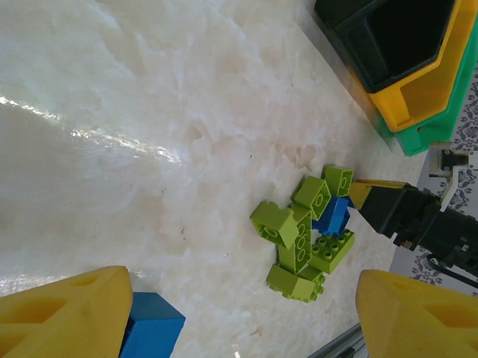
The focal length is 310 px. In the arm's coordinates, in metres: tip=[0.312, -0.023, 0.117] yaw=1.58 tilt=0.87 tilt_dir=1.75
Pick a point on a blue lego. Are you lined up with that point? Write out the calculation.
Blue lego: at (154, 324)
Going straight down, the gripper lands at: (88, 194)
Error right in the picture ≈ 0.012 m
Error up in the picture ≈ -0.073 m
Picture right, in the arm's axes = (cos(yaw), sin(yaw)) = (cos(1.58), sin(1.58)) = (-0.009, 1.000)
Picture up, in the arm's axes = (-sin(yaw), cos(yaw)) = (-1.000, -0.009)
Move = error right × picture right + error up × picture up = 0.012 × (-0.009, 1.000) + (-0.073) × (-1.000, -0.009) = (0.073, 0.013) m
Goal = tip + move = (0.312, -0.023) + (0.073, 0.013) = (0.385, -0.010) m
Length of the move = √(0.073² + 0.013²) = 0.074 m
Lined up (within 0.02 m)? 0.074 ≥ 0.02, so no
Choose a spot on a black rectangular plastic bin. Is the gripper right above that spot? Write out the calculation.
Black rectangular plastic bin: at (385, 24)
Going straight down, the gripper lands at: (88, 194)
Error right in the picture ≈ 0.313 m
Error up in the picture ≈ 0.107 m
Picture right, in the arm's axes = (cos(yaw), sin(yaw)) = (cos(1.58), sin(1.58)) = (-0.009, 1.000)
Picture up, in the arm's axes = (-sin(yaw), cos(yaw)) = (-1.000, -0.009)
Move = error right × picture right + error up × picture up = 0.313 × (-0.009, 1.000) + 0.107 × (-1.000, -0.009) = (-0.110, 0.312) m
Goal = tip + move = (0.312, -0.023) + (-0.110, 0.312) = (0.202, 0.289) m
Length of the move = √((-0.110)² + 0.312²) = 0.331 m
Lined up (within 0.02 m)? 0.331 ≥ 0.02, so no
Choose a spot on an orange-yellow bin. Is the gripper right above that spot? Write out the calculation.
Orange-yellow bin: at (417, 98)
Going straight down, the gripper lands at: (88, 194)
Error right in the picture ≈ 0.405 m
Error up in the picture ≈ 0.025 m
Picture right, in the arm's axes = (cos(yaw), sin(yaw)) = (cos(1.58), sin(1.58)) = (-0.009, 1.000)
Picture up, in the arm's axes = (-sin(yaw), cos(yaw)) = (-1.000, -0.009)
Move = error right × picture right + error up × picture up = 0.405 × (-0.009, 1.000) + 0.025 × (-1.000, -0.009) = (-0.029, 0.405) m
Goal = tip + move = (0.312, -0.023) + (-0.029, 0.405) = (0.283, 0.382) m
Length of the move = √((-0.029)² + 0.405²) = 0.406 m
Lined up (within 0.02 m)? 0.406 ≥ 0.02, so no
